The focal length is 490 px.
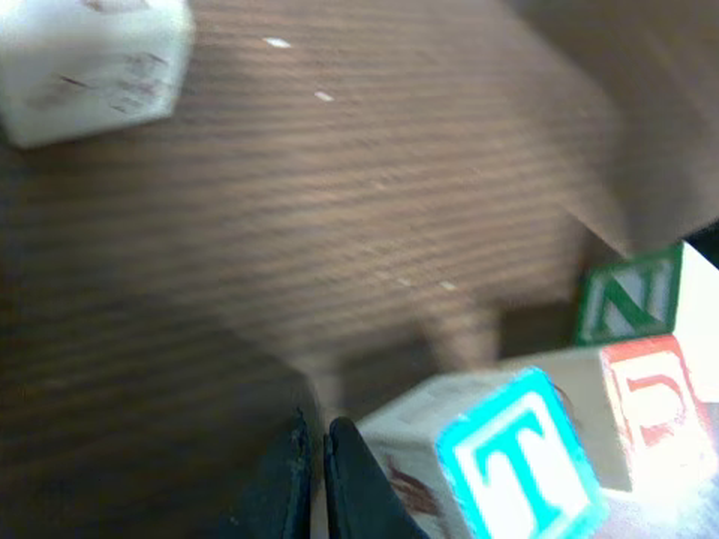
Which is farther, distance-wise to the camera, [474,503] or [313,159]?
[313,159]

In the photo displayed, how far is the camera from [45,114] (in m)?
0.08

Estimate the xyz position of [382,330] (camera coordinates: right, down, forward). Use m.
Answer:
(0.005, 0.014, 0.117)

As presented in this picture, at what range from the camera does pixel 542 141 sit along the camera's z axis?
168mm

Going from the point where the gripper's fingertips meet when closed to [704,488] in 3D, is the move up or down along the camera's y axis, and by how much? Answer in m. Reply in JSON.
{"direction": "down", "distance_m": 0.035}

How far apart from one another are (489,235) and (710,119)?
0.17m

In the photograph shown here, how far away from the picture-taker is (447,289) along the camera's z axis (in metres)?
0.13

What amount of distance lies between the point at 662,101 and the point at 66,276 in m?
0.24

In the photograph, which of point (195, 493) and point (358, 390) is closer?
point (195, 493)

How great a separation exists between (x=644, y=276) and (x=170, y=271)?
12.4cm

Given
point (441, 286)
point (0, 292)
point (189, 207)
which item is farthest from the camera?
point (441, 286)

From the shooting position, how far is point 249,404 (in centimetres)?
9.6

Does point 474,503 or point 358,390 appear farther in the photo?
point 358,390

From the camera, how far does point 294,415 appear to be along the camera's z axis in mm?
100

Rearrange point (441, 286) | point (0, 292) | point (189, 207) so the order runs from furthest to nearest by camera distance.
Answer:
point (441, 286), point (189, 207), point (0, 292)

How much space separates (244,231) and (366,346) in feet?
0.12

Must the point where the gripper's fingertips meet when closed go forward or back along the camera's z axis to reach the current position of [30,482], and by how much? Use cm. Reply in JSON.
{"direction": "back", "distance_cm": 2.0}

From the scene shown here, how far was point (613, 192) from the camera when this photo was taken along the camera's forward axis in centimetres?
18.2

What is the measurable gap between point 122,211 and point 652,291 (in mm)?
132

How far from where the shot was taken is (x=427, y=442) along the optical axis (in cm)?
8.1

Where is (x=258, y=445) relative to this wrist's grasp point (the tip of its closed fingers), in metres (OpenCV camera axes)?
(-0.011, 0.001, 0.000)

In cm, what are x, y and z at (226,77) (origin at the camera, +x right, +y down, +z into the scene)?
(-3.2, -4.6, 11.3)

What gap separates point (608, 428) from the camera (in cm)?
10.4

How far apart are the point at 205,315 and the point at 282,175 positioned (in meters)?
0.04

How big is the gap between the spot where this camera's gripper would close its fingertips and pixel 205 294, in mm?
37

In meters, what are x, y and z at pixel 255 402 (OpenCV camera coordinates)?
(-0.021, 0.027, 0.097)

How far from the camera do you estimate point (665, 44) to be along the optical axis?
0.24m
